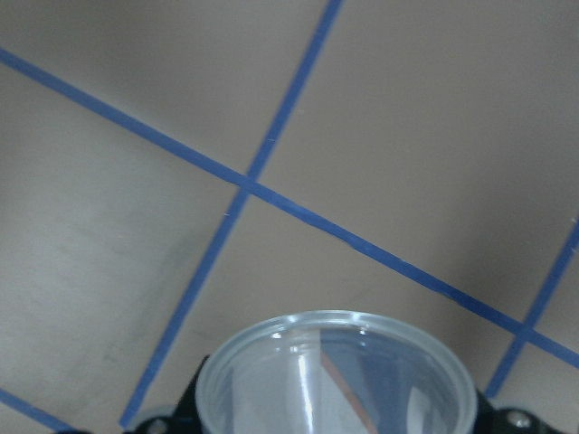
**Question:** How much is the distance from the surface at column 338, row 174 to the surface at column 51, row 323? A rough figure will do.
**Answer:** approx. 0.25 m

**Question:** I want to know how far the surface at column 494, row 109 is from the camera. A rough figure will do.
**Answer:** approx. 0.31 m

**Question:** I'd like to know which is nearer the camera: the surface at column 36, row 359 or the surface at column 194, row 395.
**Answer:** the surface at column 194, row 395

